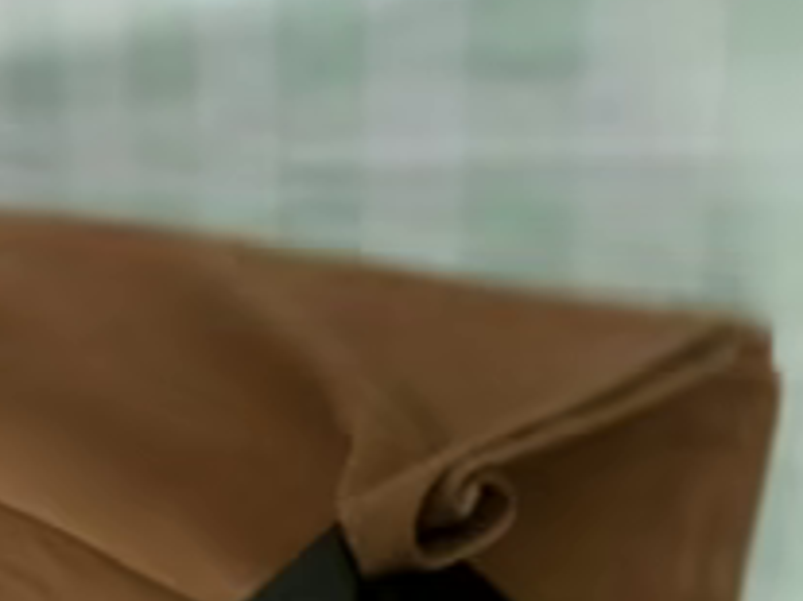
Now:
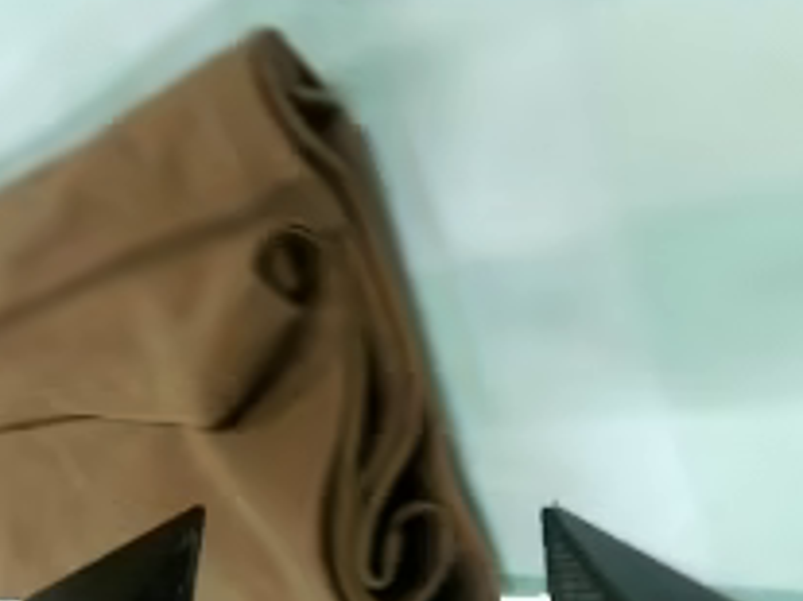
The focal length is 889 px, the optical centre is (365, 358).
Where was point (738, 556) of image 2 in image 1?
out of view
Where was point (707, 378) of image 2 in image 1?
out of view
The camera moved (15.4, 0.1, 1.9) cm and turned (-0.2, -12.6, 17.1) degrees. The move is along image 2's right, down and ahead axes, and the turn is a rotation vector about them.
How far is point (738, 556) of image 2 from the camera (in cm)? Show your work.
Match in image 1: out of view, so can't triangulate
Depth by eye ≈ 19.0 cm
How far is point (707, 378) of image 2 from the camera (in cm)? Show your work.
Match in image 1: out of view, so can't triangulate
Depth by eye ≈ 18.3 cm
